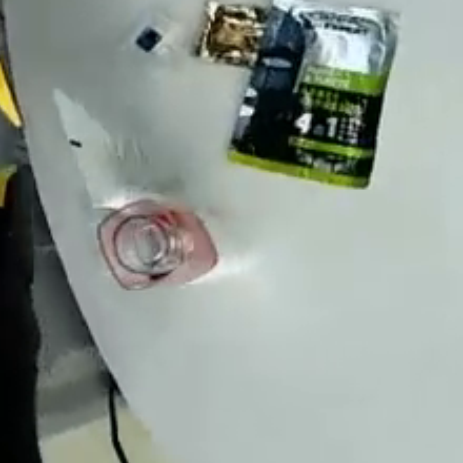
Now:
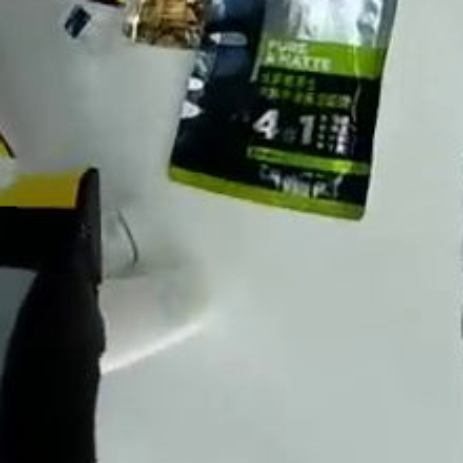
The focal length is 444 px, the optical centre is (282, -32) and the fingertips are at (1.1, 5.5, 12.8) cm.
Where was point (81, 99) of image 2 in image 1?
[152, 97]
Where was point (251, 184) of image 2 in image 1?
[289, 163]
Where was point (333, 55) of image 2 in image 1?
[351, 79]
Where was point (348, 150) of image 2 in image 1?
[359, 142]
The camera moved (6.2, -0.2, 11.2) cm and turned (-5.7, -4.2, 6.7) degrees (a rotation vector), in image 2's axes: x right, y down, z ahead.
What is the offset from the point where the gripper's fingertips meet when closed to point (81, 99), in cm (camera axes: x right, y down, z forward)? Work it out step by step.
Same point in image 1: (152, 97)
Lens distortion: too large to triangulate
Depth by eye ≈ 27.4 cm
Right of the camera ≈ -13.9 cm
Down from the camera ≈ 9.0 cm
Offset = (right, down, depth) − fingertips = (-13.9, 9.0, 27.4) − (1.1, 5.5, 12.8) = (-15.0, 3.5, 14.6) cm
Would the fingertips close on that exact spot? no
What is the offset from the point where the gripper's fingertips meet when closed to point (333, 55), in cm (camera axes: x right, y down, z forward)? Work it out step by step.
Same point in image 1: (351, 79)
Lens distortion: small
Corrected for the turn = (351, 79) rotated by (5.7, 4.2, -6.7) degrees = (393, 24)
Disparity in x = 393 − 333 = 60 px
Pixels from centre = 393 − 282 = 111 px
Depth = (focal length × move right − pixels from centre × move ahead) ÷ disparity = (444 × 6.2 − 111 × 11.2) ÷ 60 = (2752.8 − 1243.2) ÷ 60 = 1509.6 ÷ 60 = 25.2 cm
Right of the camera = (x − centre x) × depth ÷ focal length = (333 − 282) × 25.2 ÷ 444 = 2.9 cm
Down from the camera = (y − centre y) × depth ÷ focal length = (55 − (-32)) × 25.2 ÷ 444 = 4.9 cm
Offset = (right, down, depth) − fingertips = (2.9, 4.9, 25.2) − (1.1, 5.5, 12.8) = (1.8, -0.6, 12.4) cm
Would the fingertips close on that exact spot? no
